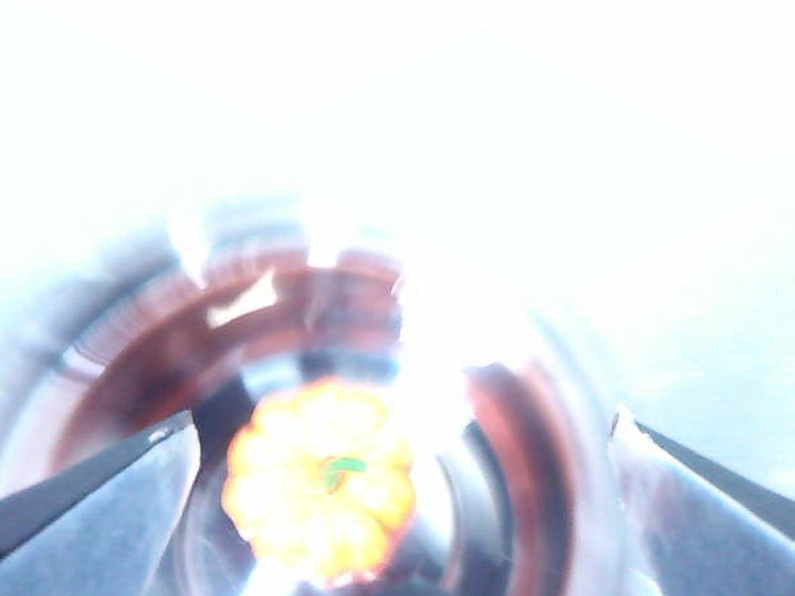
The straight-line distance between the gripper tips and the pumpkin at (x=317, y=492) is 12.6 centimetres.
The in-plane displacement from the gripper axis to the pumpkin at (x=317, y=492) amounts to 3.6 centimetres left and 8.5 centimetres down.
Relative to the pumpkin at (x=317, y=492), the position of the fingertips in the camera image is higher.
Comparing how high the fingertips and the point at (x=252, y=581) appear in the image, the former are higher.
